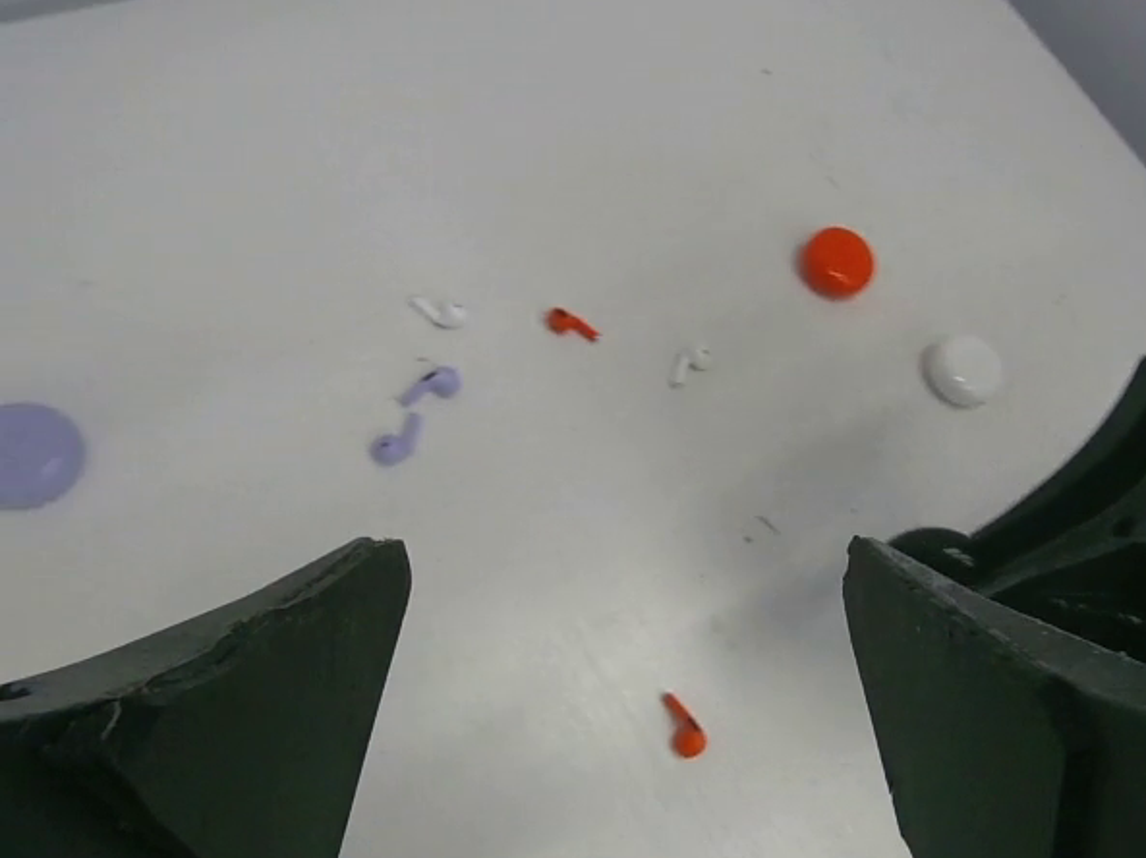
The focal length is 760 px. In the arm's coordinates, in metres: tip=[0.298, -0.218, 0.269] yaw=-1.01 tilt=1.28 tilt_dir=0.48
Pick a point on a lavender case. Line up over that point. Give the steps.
Lavender case: pixel (29, 455)
Going straight down, the gripper lands at: (498, 685)
Offset right in the picture ≈ -0.220 m
Offset up in the picture ≈ 0.091 m
Picture right, in the arm's axes = (cos(yaw), sin(yaw)) = (cos(-1.01), sin(-1.01)) = (0.532, -0.847)
Picture up, in the arm's axes = (-sin(yaw), cos(yaw)) = (0.847, 0.532)
Move = offset right × picture right + offset up × picture up = -0.220 × (0.532, -0.847) + 0.091 × (0.847, 0.532) = (-0.040, 0.235) m
Target = tip + move = (0.298, -0.218) + (-0.040, 0.235) = (0.258, 0.017) m
Length of the move = √((-0.040)² + 0.235²) = 0.238 m
Lined up to begin with (within 0.02 m)? 0.238 ≥ 0.02, so no
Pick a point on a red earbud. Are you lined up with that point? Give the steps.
Red earbud: pixel (683, 725)
Going straight down, the gripper lands at: (498, 685)
Offset right in the picture ≈ 0.094 m
Offset up in the picture ≈ -0.018 m
Picture right, in the arm's axes = (cos(yaw), sin(yaw)) = (cos(-1.01), sin(-1.01)) = (0.532, -0.847)
Picture up, in the arm's axes = (-sin(yaw), cos(yaw)) = (0.847, 0.532)
Move = offset right × picture right + offset up × picture up = 0.094 × (0.532, -0.847) + (-0.018) × (0.847, 0.532) = (0.035, -0.089) m
Target = tip + move = (0.298, -0.218) + (0.035, -0.089) = (0.333, -0.307) m
Length of the move = √(0.035² + (-0.089)²) = 0.096 m
Lined up (within 0.02 m)? 0.096 ≥ 0.02, so no
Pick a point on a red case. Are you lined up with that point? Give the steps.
Red case: pixel (835, 261)
Going straight down, the gripper lands at: (498, 685)
Offset right in the picture ≈ 0.196 m
Offset up in the picture ≈ 0.267 m
Picture right, in the arm's axes = (cos(yaw), sin(yaw)) = (cos(-1.01), sin(-1.01)) = (0.532, -0.847)
Picture up, in the arm's axes = (-sin(yaw), cos(yaw)) = (0.847, 0.532)
Move = offset right × picture right + offset up × picture up = 0.196 × (0.532, -0.847) + 0.267 × (0.847, 0.532) = (0.330, -0.024) m
Target = tip + move = (0.298, -0.218) + (0.330, -0.024) = (0.628, -0.242) m
Length of the move = √(0.330² + (-0.024)²) = 0.331 m
Lined up (within 0.02 m)? 0.331 ≥ 0.02, so no
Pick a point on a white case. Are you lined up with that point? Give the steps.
White case: pixel (961, 370)
Going straight down, the gripper lands at: (498, 685)
Offset right in the picture ≈ 0.281 m
Offset up in the picture ≈ 0.201 m
Picture right, in the arm's axes = (cos(yaw), sin(yaw)) = (cos(-1.01), sin(-1.01)) = (0.532, -0.847)
Picture up, in the arm's axes = (-sin(yaw), cos(yaw)) = (0.847, 0.532)
Move = offset right × picture right + offset up × picture up = 0.281 × (0.532, -0.847) + 0.201 × (0.847, 0.532) = (0.320, -0.131) m
Target = tip + move = (0.298, -0.218) + (0.320, -0.131) = (0.618, -0.349) m
Length of the move = √(0.320² + (-0.131)²) = 0.346 m
Lined up (within 0.02 m)? 0.346 ≥ 0.02, so no
